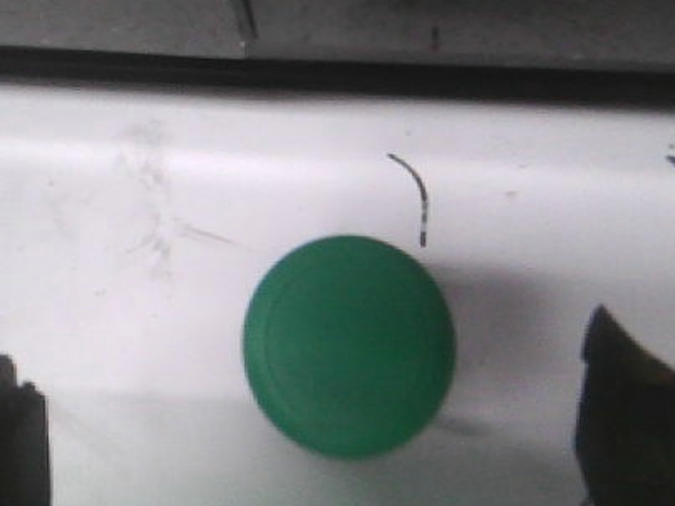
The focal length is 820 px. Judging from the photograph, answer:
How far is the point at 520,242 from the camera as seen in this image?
226mm

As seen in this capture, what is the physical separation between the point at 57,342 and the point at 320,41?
111 millimetres

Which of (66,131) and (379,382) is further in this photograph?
(66,131)

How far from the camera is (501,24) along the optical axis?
0.164 metres

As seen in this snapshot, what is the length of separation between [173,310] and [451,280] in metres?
0.075

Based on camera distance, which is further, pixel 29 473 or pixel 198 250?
pixel 198 250

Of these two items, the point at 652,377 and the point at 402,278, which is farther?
the point at 402,278

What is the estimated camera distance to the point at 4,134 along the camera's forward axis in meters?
0.235

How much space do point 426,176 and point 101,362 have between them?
4.00 inches

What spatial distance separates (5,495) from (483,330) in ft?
0.465

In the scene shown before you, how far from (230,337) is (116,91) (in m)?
0.080

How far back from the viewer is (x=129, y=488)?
212mm

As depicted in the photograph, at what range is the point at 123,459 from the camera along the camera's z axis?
21.5cm

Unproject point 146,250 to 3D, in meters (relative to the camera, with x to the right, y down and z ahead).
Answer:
(-0.053, -0.001, 0.227)

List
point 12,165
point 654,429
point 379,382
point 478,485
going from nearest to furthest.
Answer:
point 654,429 → point 379,382 → point 478,485 → point 12,165

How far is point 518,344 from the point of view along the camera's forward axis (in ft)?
0.725

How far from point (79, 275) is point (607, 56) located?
14.6 centimetres

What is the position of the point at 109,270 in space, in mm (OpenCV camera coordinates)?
(-63, 5, 227)

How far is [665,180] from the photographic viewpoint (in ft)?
0.749

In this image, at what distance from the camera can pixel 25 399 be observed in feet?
0.365

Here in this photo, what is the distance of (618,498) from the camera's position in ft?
0.359

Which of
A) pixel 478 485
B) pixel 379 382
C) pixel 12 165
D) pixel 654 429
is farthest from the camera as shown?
pixel 12 165

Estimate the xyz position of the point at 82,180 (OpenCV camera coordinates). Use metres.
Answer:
(-0.073, -0.021, 0.232)
